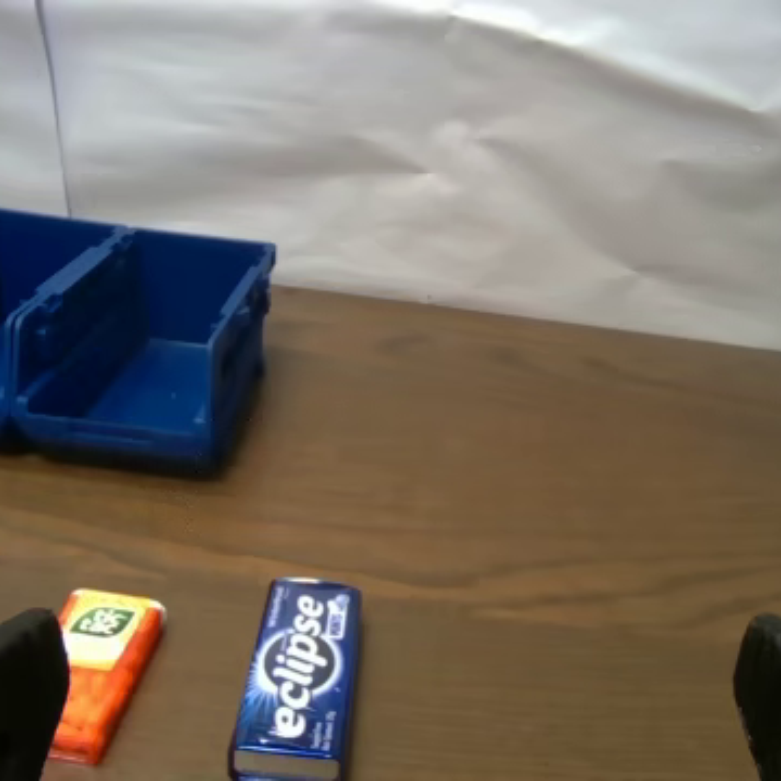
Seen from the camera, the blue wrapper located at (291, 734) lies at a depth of 23.4 centimetres.
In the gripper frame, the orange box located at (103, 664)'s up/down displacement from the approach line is 0.2 centimetres down.
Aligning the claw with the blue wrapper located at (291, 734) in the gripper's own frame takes 3.9 centimetres to the left and 13.5 centimetres down.
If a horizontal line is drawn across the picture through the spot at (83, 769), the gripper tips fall above it.
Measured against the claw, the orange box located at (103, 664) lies left.
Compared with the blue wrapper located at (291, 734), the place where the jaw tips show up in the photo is higher.
